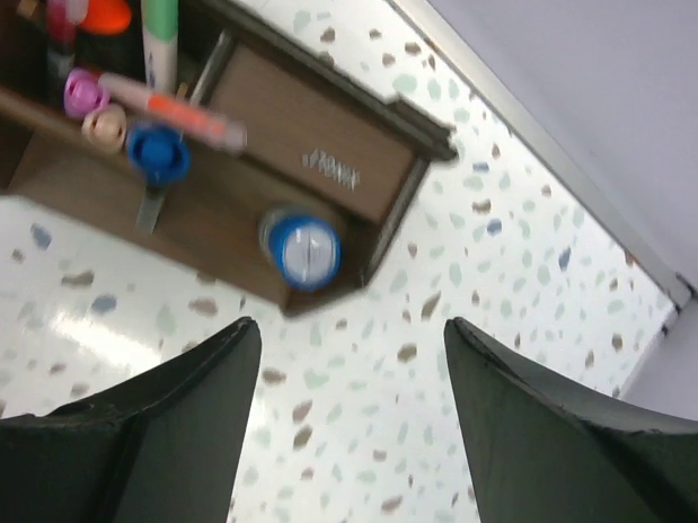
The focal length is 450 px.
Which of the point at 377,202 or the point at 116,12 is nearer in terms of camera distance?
the point at 116,12

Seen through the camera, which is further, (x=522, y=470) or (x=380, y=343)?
(x=380, y=343)

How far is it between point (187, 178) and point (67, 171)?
3.00 inches

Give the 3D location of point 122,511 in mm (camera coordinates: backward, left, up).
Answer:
(-65, 34, -37)

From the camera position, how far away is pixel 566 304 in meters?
0.435

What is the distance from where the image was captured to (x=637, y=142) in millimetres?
353

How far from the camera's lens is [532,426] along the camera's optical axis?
0.244ft

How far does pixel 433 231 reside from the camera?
37.5 centimetres

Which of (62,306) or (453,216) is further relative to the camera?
(453,216)

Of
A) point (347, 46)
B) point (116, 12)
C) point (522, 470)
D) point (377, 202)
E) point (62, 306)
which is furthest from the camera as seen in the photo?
point (347, 46)

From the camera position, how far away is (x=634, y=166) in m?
0.380

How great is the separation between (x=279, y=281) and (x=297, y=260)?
11.2 centimetres

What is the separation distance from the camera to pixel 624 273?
17.90 inches

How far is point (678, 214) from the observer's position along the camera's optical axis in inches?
15.90

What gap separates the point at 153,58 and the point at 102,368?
22.0 centimetres

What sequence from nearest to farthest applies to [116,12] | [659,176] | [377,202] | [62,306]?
[116,12]
[377,202]
[62,306]
[659,176]

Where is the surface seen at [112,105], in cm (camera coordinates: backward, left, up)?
(-14.4, 7.7, 5.1)

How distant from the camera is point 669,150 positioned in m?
0.339

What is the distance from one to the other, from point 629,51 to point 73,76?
1.028 feet

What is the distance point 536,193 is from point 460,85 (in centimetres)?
12.2

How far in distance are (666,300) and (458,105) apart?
13.18 inches

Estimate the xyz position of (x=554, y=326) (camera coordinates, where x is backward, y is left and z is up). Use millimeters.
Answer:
(-434, -203, -64)

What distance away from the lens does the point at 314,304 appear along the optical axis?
25.1 cm
